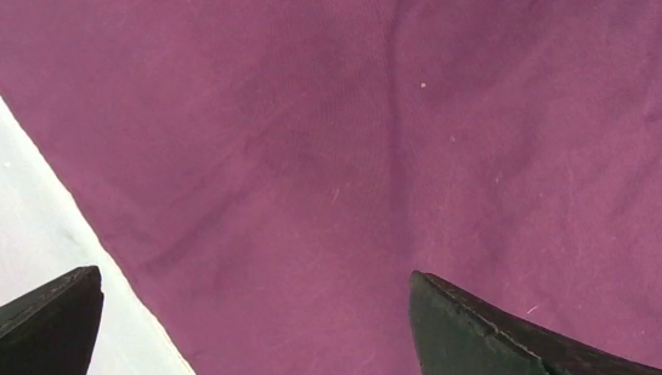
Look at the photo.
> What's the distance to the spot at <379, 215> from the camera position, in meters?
0.314
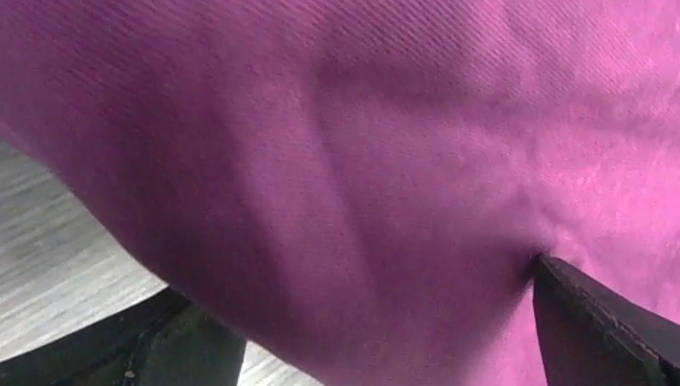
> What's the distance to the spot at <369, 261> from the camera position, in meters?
0.120
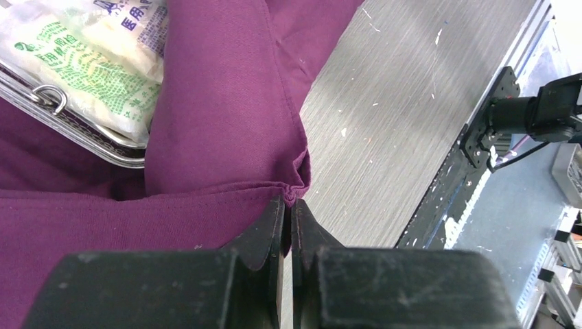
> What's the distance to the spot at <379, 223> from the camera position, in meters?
0.425
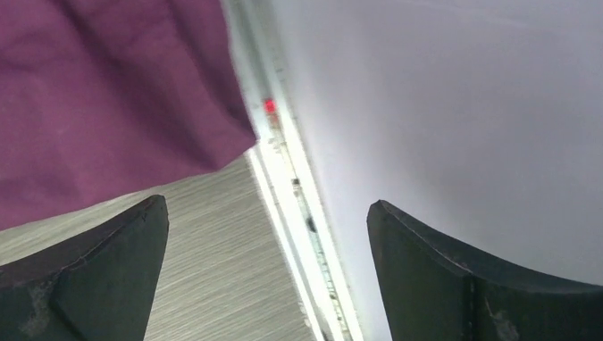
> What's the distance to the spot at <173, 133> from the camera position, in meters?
0.222
